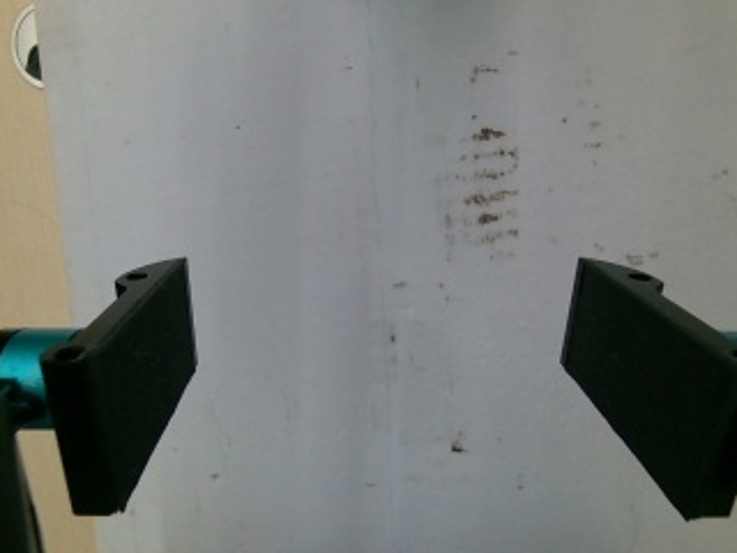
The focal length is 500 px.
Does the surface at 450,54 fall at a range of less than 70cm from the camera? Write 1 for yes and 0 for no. 1
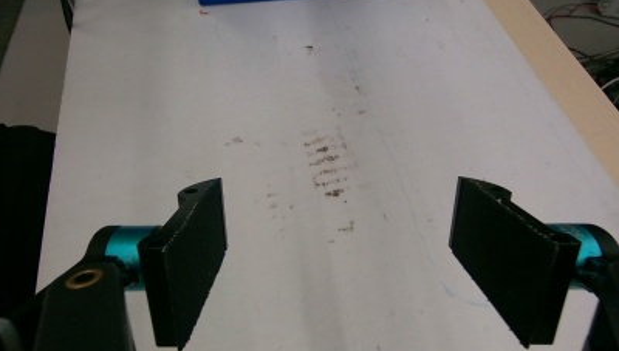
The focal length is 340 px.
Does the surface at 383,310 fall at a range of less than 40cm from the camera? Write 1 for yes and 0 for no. 1
